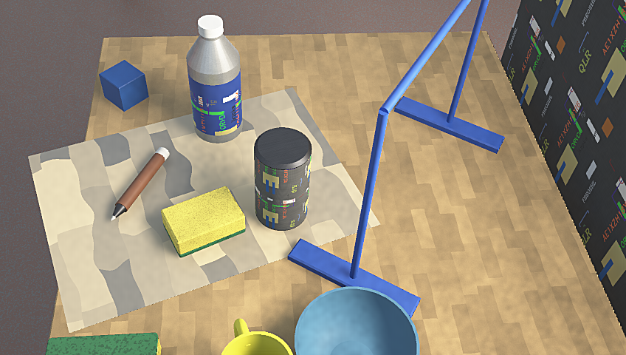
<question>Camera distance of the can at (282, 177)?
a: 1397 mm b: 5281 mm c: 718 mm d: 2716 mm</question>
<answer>c</answer>
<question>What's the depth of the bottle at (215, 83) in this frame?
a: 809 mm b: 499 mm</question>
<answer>a</answer>
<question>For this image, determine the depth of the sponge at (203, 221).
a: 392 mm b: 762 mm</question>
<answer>b</answer>
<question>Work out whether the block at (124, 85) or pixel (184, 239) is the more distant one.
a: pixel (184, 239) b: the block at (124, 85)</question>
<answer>b</answer>
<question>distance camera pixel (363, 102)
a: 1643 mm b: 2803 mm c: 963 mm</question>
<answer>c</answer>
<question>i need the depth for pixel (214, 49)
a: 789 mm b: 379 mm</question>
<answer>a</answer>
